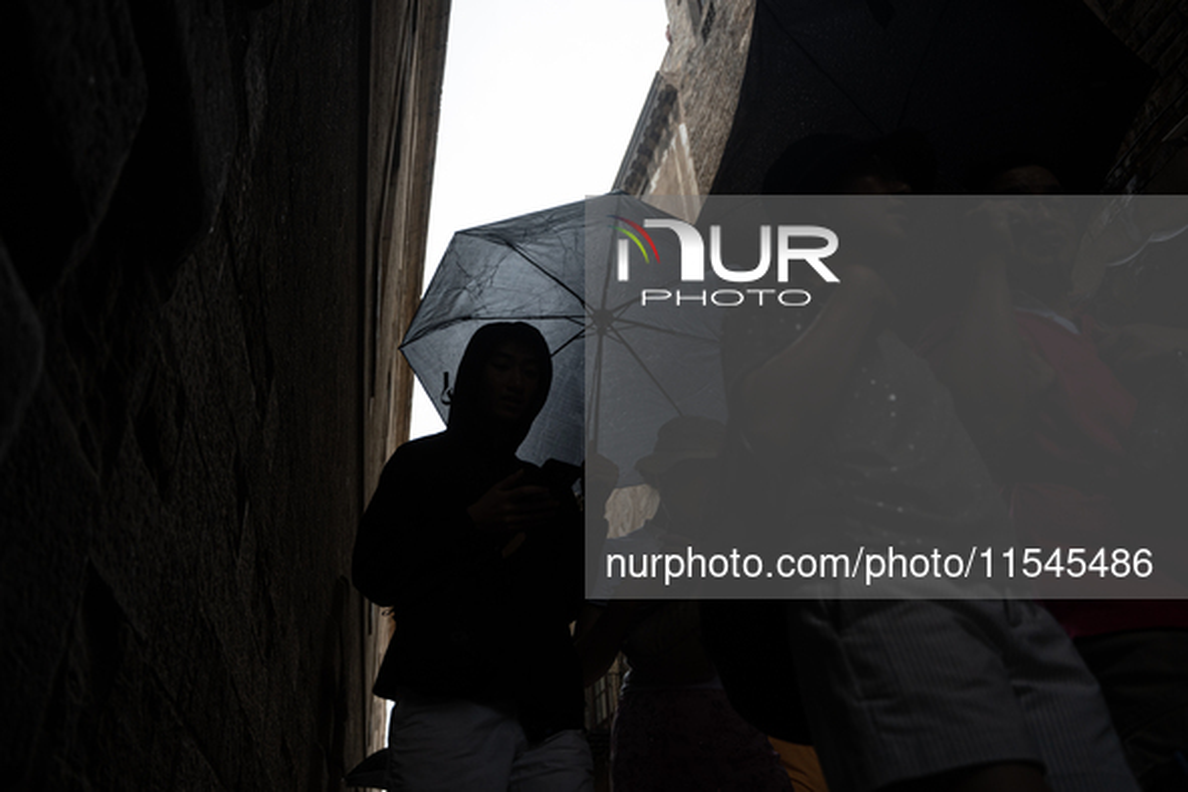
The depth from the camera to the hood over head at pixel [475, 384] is 2.3 metres.
